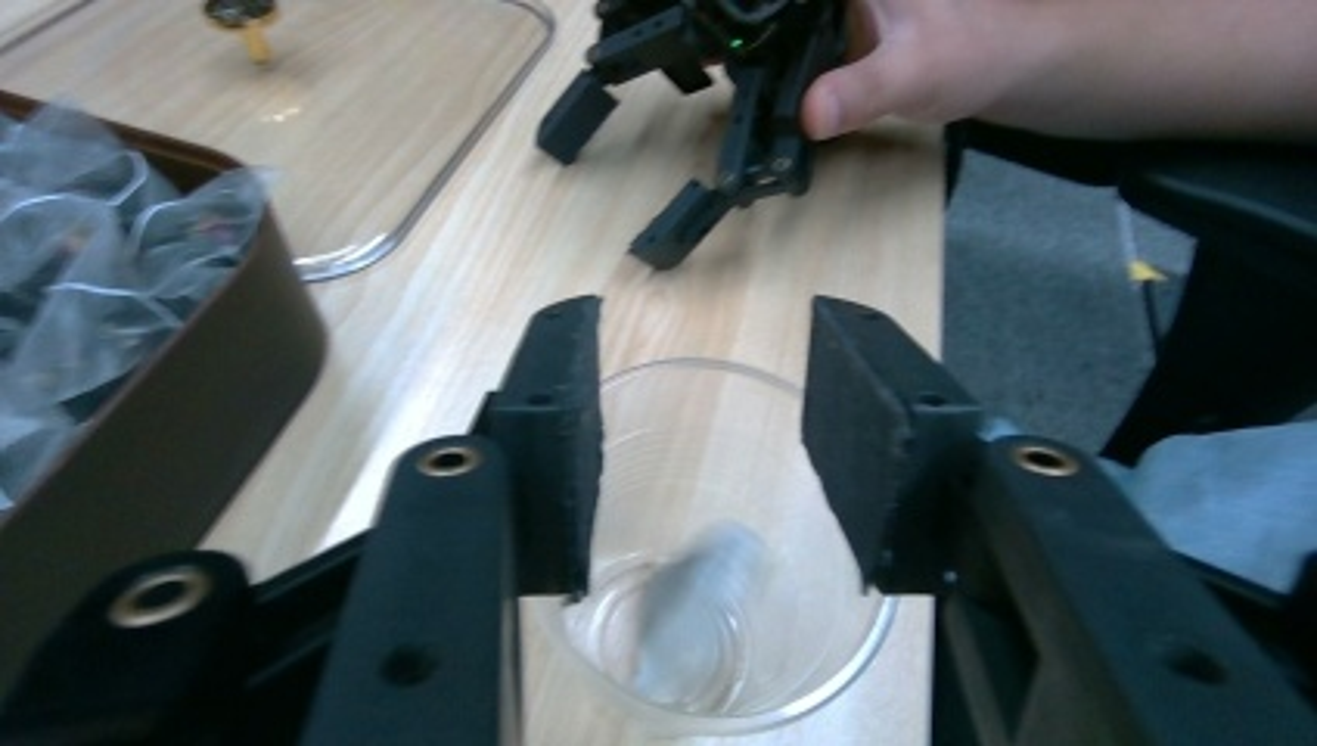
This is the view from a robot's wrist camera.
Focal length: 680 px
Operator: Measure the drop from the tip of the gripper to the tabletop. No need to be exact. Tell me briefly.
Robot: The tool tip's height over the tabletop is 112 millimetres.
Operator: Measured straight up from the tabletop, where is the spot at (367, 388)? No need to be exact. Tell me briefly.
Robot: Measured up from the tabletop, the spot at (367, 388) is at 0 millimetres.
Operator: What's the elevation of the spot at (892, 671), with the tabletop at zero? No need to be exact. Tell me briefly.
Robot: Relative to the tabletop, the height of the spot at (892, 671) is 0 millimetres.
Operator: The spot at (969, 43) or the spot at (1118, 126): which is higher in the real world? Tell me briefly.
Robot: Of the spot at (969, 43) and the spot at (1118, 126), the spot at (969, 43) is higher.
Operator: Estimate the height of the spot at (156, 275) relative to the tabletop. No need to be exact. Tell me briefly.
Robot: The spot at (156, 275) is 57 millimetres above the tabletop.
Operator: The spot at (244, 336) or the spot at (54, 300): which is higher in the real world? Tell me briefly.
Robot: The one that's higher is the spot at (54, 300).
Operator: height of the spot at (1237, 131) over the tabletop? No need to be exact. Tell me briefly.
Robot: Relative to the tabletop, the height of the spot at (1237, 131) is 52 millimetres.
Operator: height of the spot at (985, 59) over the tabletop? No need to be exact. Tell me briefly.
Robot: Measured up from the tabletop, the spot at (985, 59) is at 78 millimetres.
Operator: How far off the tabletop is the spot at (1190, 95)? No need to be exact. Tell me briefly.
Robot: The spot at (1190, 95) is 66 millimetres above the tabletop.
